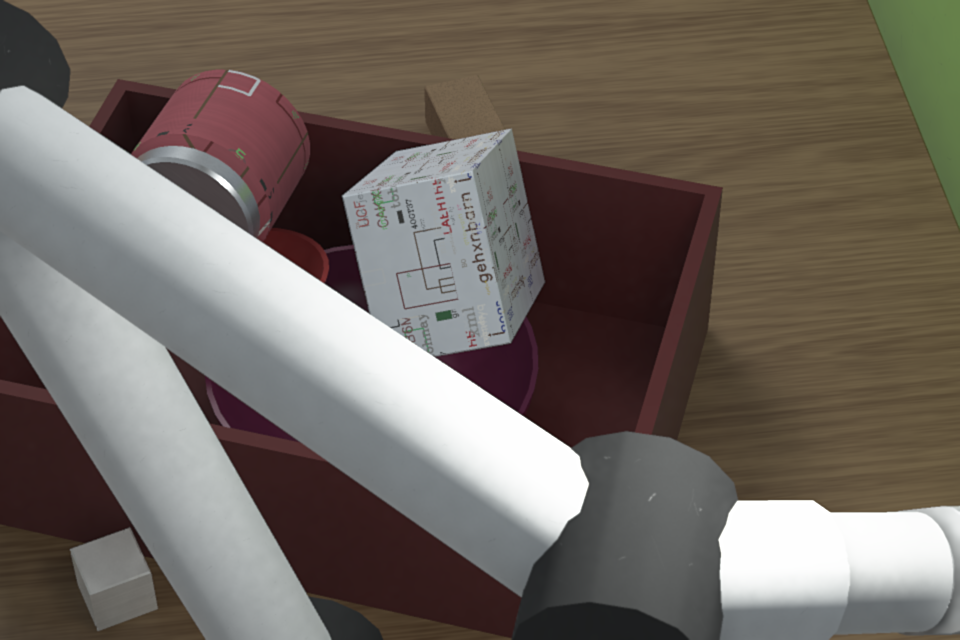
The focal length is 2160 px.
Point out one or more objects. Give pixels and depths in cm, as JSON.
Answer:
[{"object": "jar", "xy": [230, 147], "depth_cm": 121.0}]

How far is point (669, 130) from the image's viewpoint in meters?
1.48

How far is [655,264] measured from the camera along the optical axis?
4.308 ft

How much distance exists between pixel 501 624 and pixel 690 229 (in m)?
0.27

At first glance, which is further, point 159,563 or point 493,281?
point 493,281

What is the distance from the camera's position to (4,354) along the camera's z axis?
1225mm

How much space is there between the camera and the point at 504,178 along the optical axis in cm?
121.6

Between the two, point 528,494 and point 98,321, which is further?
point 98,321

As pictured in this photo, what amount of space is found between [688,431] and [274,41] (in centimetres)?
46.0

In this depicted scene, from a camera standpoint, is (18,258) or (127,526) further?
(127,526)

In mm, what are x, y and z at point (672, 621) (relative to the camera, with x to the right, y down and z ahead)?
(60, 93, 669)

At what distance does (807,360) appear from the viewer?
1.33m

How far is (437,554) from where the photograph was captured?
1154 millimetres

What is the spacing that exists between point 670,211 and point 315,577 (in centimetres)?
30.1

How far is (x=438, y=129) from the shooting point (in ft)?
4.77

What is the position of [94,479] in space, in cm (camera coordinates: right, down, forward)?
(-21.2, 8.8, 119.0)

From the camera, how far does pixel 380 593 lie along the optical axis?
1.19 meters

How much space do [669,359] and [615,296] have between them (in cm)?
17.5
